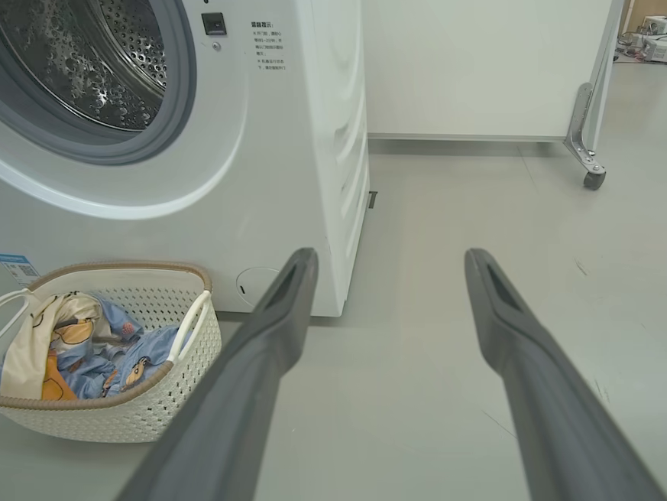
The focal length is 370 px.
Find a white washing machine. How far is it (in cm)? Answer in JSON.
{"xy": [134, 82], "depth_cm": 64.7}
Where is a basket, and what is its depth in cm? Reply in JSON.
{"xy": [160, 291], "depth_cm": 57.1}
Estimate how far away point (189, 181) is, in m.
0.487
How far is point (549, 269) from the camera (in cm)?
72.2
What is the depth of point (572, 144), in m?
1.014
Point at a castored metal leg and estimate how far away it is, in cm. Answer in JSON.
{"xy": [575, 140], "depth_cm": 102.1}
